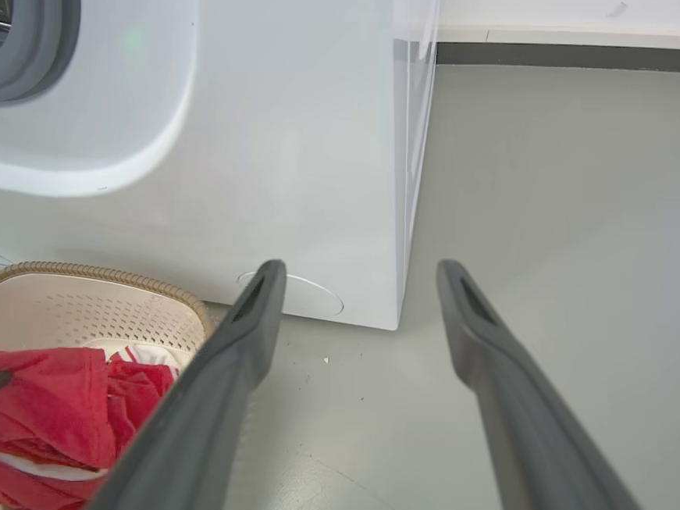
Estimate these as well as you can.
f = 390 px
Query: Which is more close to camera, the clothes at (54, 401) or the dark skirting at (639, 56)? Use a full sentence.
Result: Out of the clothes at (54, 401) and the dark skirting at (639, 56), closest to the camera is the clothes.
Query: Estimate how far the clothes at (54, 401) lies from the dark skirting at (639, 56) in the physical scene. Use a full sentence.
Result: The vector from the dark skirting at (639, 56) to the clothes at (54, 401) has a length of 97.4 centimetres.
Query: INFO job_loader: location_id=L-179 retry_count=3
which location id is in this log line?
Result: The location id is L-179.
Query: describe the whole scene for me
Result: A white front-loading machine, probably a washer or dryer, stands on a smooth grey floor near a pale wall with a dark strip along its base. A beige woven-look basket holding red and some white fabric sits at the left. Two grey gripper fingers reach in from the bottom with nothing between them.
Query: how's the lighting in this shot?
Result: Bright and fairly even
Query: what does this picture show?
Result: A gripper's two grey fingers are over a grey floor, in front of a white appliance that looks like a washer or dryer, with a basket of red fabric on the left.
